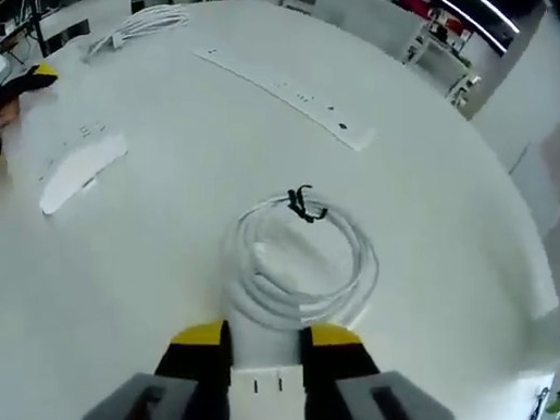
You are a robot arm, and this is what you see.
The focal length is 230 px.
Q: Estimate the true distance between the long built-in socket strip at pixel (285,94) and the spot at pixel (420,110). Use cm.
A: Estimated: 32.2 cm.
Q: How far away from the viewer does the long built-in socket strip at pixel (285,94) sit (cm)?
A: It's 26.0 cm away.
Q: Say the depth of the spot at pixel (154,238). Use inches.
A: Approximately 5.5 in.
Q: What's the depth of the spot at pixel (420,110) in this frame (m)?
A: Roughly 0.385 m.
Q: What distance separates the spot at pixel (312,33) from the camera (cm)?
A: Roughly 48.2 cm from the viewpoint.
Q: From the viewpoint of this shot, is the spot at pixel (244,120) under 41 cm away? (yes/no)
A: Yes.
